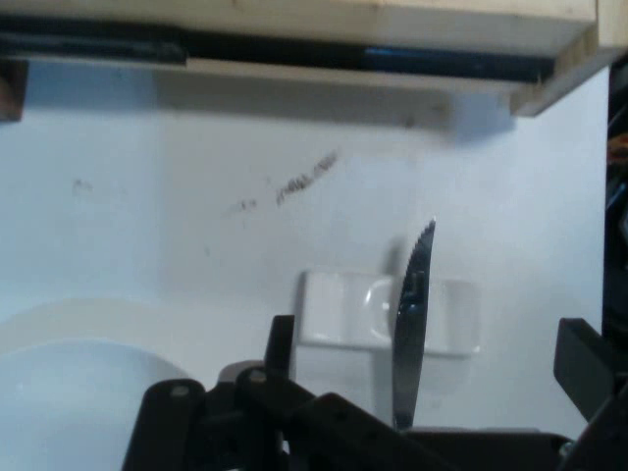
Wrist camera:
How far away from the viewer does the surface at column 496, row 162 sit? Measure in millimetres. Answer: 374 millimetres
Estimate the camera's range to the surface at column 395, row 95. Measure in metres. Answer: 0.375 metres
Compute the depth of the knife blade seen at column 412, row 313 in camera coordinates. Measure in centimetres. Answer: 33.5 centimetres
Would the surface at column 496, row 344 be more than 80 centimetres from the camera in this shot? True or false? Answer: False
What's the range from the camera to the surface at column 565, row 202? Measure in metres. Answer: 0.373 metres
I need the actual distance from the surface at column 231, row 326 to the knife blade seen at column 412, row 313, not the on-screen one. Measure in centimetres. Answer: 10.6 centimetres
